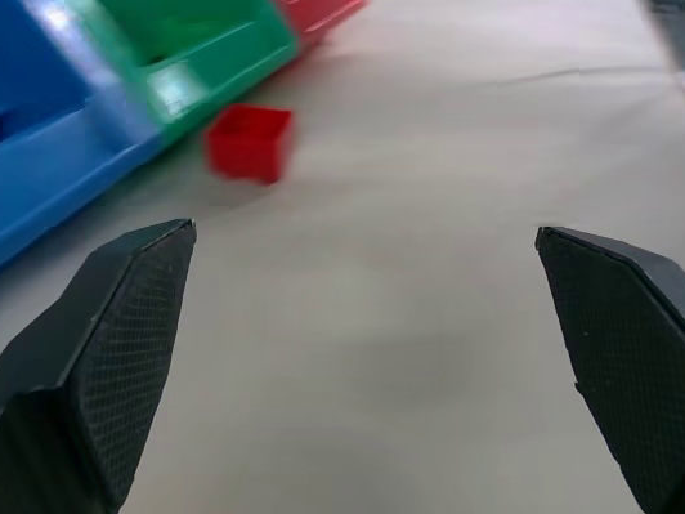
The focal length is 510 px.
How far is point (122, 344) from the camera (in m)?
0.067
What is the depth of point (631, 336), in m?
0.071
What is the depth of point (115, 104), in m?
0.179
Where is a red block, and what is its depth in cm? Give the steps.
Position in the image: (253, 129)
Edge pixels: (244, 178), (254, 107)
Size in pixels = sqrt((254 - 244)^2 + (178 - 107)^2) = 72 px
True size: about 3.2 cm
Distance from the camera = focal length * true size / size in pixels = 510 * 3.2 / 72 = 22.7 cm
